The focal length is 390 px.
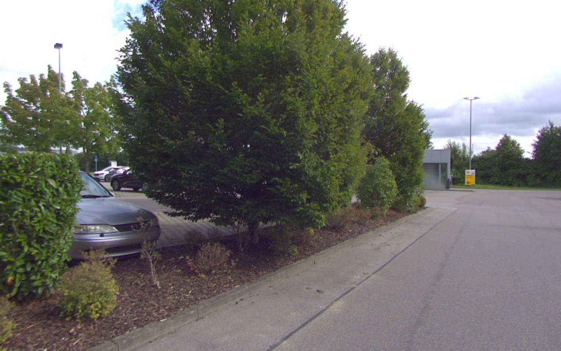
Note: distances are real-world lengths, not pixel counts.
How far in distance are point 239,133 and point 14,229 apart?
2780 mm

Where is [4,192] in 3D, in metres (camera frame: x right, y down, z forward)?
(-2.53, 0.14, 3.40)

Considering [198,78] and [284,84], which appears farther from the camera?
[284,84]

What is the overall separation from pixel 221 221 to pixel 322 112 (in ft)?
6.87

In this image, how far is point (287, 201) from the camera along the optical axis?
570 cm

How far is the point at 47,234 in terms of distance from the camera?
3.60 meters

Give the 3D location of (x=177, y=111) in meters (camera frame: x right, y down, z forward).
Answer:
(-1.45, -0.86, 5.40)

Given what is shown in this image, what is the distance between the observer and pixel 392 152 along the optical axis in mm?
14289

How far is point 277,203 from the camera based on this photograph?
584cm

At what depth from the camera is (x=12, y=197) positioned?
3.31 metres

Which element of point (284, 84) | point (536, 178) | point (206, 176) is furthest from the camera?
point (536, 178)

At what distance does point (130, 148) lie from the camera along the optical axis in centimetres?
554

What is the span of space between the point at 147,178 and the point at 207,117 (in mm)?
1861

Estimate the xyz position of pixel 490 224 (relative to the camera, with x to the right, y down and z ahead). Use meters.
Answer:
(6.52, 1.46, 13.04)

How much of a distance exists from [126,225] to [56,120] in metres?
16.6

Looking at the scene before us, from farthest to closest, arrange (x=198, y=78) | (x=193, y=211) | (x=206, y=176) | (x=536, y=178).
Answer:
(x=536, y=178) > (x=193, y=211) > (x=206, y=176) > (x=198, y=78)

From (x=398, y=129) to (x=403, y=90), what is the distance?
2.01 m

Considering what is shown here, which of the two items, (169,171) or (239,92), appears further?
(169,171)

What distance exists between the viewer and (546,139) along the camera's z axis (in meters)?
59.2

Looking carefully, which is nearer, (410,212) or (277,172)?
(277,172)

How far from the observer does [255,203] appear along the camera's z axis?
19.6ft

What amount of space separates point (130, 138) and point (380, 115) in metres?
10.2

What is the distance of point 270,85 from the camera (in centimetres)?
513
